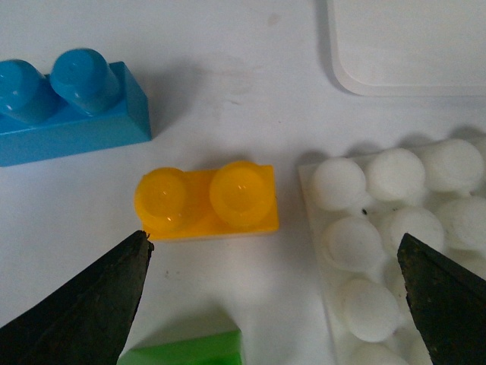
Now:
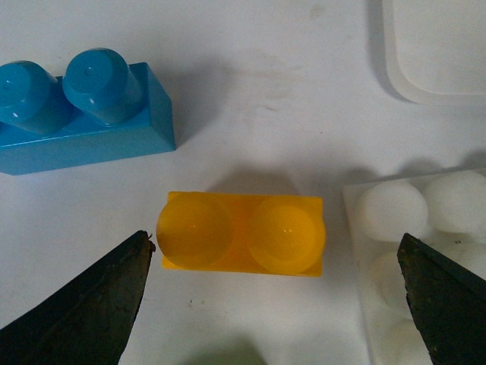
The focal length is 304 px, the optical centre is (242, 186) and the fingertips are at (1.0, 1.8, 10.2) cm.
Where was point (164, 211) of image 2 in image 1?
[139, 186]
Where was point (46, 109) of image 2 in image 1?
[35, 100]
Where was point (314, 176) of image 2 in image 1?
[274, 158]
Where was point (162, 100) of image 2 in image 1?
[138, 94]
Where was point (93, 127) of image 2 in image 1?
[76, 116]
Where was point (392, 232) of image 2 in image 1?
[339, 202]
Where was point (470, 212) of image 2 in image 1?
[400, 181]
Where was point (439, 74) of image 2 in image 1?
[374, 70]
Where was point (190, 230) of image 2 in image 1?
[161, 197]
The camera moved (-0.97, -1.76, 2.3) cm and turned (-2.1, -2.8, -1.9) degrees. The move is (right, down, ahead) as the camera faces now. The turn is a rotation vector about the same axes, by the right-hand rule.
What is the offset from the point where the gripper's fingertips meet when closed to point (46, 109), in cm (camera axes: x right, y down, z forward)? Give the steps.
In image 1: (35, 100)
Lens distortion: small
Without the rotation = (35, 100) rotated by (2.1, 2.8, 1.9) degrees = (57, 84)
Disparity in y = 84 − 109 = -25 px
Pixels from centre = 84 − 186 = -102 px
Depth = (focal length × move down − pixels from centre × move ahead) ÷ disparity = (304 × (-1.76) − (-102) × 2.3) ÷ (-25) = (-535.04 − (-234.6)) ÷ (-25) = -300.44 ÷ (-25) = 12.0 cm
Right of the camera = (x − centre x) × depth ÷ focal length = (46 − 242) × 12.0 ÷ 304 = -7.7 cm
Down from the camera = (y − centre y) × depth ÷ focal length = (109 − 186) × 12.0 ÷ 304 = -3.0 cm
Offset = (right, down, depth) − fingertips = (-7.7, -3.0, 12.0) − (1.0, 1.8, 10.2) = (-8.7, -4.8, 1.8) cm
Between the fingers? no
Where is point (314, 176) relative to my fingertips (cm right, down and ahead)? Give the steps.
In image 1: (274, 158)
Lens distortion: small
Without the rotation = (274, 158) rotated by (2.1, 2.8, 1.9) degrees = (290, 148)
Disparity in y = 148 − 176 = -28 px
Pixels from centre = 148 − 186 = -38 px
Depth = (focal length × move down − pixels from centre × move ahead) ÷ disparity = (304 × (-1.76) − (-38) × 2.3) ÷ (-28) = (-535.04 − (-87.4)) ÷ (-28) = -447.64 ÷ (-28) = 16.0 cm
Right of the camera = (x − centre x) × depth ÷ focal length = (314 − 242) × 16.0 ÷ 304 = 3.8 cm
Down from the camera = (y − centre y) × depth ÷ focal length = (176 − 186) × 16.0 ÷ 304 = -0.5 cm
Offset = (right, down, depth) − fingertips = (3.8, -0.5, 16.0) − (1.0, 1.8, 10.2) = (2.8, -2.3, 5.8) cm
Between the fingers? no
